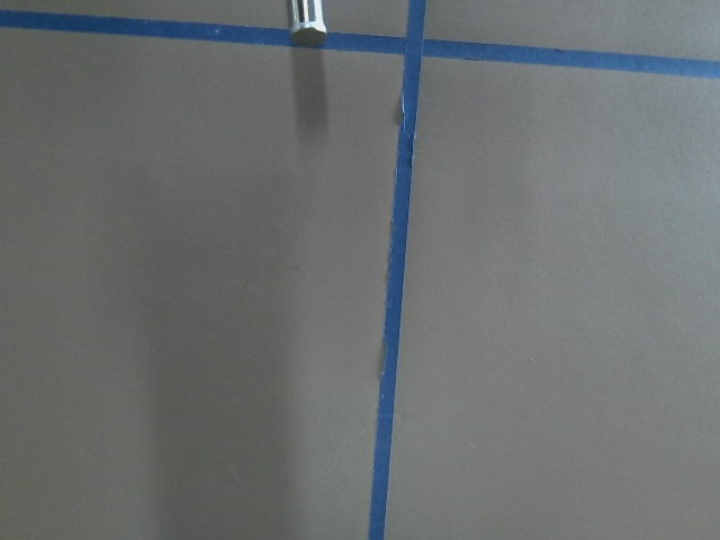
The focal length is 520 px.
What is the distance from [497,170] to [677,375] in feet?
0.568

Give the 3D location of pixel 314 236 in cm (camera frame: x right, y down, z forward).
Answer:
(-2.9, -1.9, 31.9)

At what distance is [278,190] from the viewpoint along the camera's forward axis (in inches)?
12.47

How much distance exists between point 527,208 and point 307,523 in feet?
0.791

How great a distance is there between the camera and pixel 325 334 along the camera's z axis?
32.3cm

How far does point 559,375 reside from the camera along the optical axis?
32.7 cm

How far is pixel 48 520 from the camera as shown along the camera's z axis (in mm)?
328

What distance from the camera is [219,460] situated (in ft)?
1.073

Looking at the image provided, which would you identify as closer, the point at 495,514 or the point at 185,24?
the point at 185,24

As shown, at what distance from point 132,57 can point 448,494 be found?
0.332 meters

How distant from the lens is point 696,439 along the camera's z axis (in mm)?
331

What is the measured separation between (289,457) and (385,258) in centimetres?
13.9

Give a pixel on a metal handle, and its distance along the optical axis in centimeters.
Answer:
[306, 23], 25.2 centimeters

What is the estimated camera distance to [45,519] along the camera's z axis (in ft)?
1.075

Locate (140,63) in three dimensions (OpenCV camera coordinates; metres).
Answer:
(-0.132, -0.123, 0.311)

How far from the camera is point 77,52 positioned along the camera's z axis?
31.0 cm
